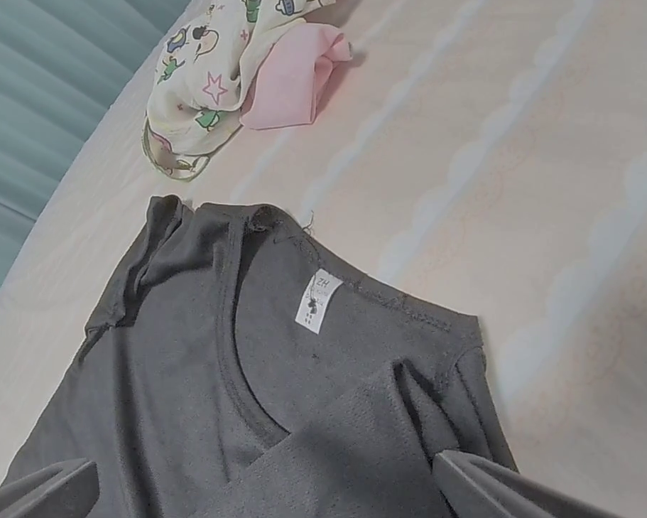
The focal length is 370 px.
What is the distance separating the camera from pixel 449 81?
0.213 m

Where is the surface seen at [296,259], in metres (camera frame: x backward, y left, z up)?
(-0.220, 0.016, 0.000)

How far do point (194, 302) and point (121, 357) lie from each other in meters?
0.096

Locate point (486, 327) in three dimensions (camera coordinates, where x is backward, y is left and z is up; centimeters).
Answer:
(-14.2, -6.5, -2.6)

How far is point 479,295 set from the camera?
0.150m

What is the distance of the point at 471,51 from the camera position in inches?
8.35

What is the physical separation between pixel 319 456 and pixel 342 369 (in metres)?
0.047

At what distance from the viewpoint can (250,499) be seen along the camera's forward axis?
0.438 feet

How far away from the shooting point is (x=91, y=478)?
0.239 feet

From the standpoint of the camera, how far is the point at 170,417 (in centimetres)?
21.6

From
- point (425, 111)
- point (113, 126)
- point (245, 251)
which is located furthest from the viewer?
point (113, 126)

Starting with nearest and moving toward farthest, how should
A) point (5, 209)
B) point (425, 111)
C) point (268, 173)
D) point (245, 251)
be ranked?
point (425, 111) < point (245, 251) < point (268, 173) < point (5, 209)

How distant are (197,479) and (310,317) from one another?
113 mm

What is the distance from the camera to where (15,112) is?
3.612 feet

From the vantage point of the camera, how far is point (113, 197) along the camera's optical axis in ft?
1.650

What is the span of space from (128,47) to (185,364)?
155.4cm

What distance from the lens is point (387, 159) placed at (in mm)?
215

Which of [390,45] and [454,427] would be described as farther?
[390,45]

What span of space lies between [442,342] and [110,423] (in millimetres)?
256

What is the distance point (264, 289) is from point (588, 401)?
0.174 meters

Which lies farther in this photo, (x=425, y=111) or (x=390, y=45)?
(x=390, y=45)

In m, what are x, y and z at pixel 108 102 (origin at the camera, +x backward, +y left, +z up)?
(-1.312, 0.875, 0.674)
